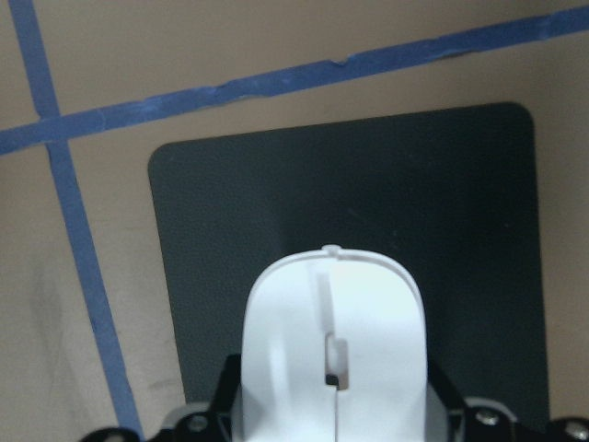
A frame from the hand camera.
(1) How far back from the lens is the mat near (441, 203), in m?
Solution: Somewhere near 0.186 metres.
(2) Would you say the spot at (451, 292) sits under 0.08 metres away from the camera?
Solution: no
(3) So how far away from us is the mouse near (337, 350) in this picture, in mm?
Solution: Its depth is about 134 millimetres.
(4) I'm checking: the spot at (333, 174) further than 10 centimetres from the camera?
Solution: yes
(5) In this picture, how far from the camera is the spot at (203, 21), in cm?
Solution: Roughly 17.8 centimetres.
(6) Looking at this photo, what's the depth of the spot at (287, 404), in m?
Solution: Around 0.136 metres.
